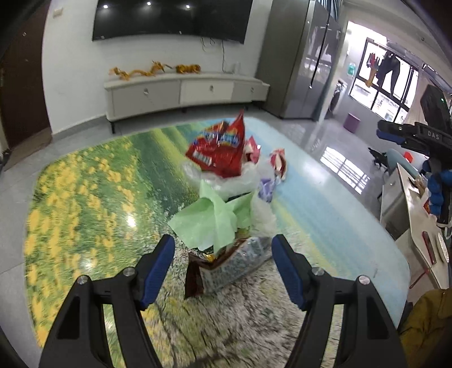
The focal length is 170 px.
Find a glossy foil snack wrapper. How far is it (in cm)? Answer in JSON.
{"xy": [217, 150], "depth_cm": 20.7}
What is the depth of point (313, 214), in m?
0.244
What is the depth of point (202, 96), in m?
1.470
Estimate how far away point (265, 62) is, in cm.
174.7
